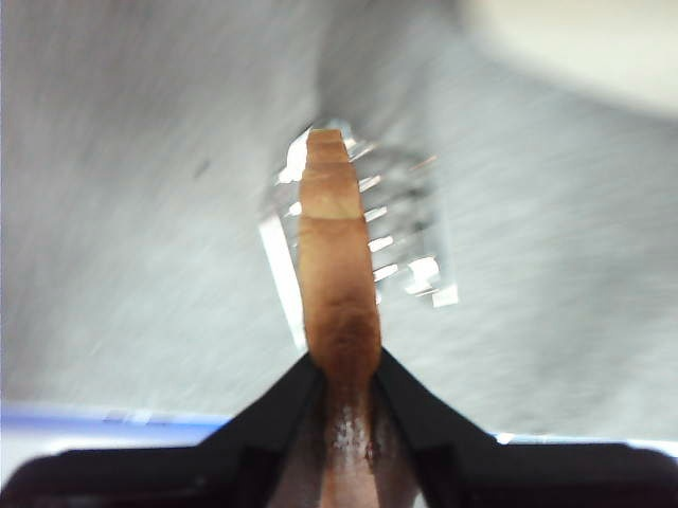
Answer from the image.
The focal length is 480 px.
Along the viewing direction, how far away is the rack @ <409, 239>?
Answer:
Depth: 29.5 cm.
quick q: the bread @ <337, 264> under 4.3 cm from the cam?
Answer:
No.
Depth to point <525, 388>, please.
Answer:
It's 36.2 cm away.
